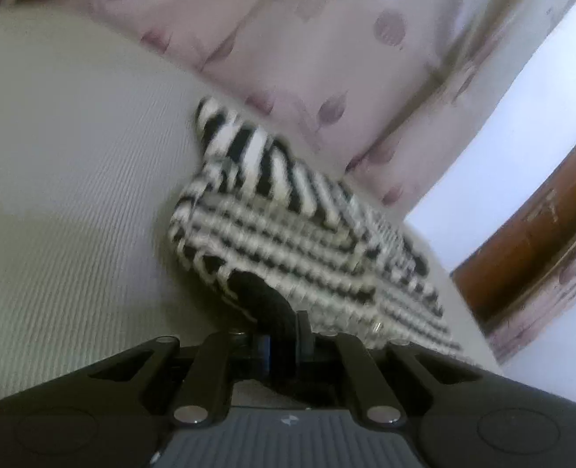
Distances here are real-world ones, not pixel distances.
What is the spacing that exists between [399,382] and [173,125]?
14.15 inches

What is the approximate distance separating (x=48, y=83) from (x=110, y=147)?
0.117 meters

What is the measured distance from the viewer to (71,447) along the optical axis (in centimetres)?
4.1

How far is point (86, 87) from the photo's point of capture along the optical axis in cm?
28.2

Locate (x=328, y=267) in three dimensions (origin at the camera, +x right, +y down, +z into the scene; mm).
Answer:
(43, 36, 345)

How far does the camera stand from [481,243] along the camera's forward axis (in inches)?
42.63

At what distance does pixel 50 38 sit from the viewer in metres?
0.296

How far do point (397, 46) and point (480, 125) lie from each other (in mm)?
333

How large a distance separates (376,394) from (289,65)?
0.640 metres

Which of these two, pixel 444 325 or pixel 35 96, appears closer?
pixel 35 96

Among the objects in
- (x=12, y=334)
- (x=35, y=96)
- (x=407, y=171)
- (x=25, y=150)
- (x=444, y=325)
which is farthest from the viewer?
(x=407, y=171)

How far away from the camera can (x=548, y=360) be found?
4.204ft

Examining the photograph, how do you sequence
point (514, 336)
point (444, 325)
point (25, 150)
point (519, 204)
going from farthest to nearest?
point (514, 336) → point (519, 204) → point (444, 325) → point (25, 150)

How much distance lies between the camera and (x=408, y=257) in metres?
0.604

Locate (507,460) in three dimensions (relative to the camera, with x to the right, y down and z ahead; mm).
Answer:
(39, 40, 38)

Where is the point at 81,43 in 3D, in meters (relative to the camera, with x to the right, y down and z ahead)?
(-0.296, -0.275, 0.343)

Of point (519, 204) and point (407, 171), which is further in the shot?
point (519, 204)

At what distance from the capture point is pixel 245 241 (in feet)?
0.899

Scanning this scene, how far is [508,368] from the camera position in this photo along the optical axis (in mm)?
1457

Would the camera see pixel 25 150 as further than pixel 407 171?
No

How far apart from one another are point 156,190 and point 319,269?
0.575ft

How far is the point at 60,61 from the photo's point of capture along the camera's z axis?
0.277 meters

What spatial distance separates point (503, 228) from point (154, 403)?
1305 mm
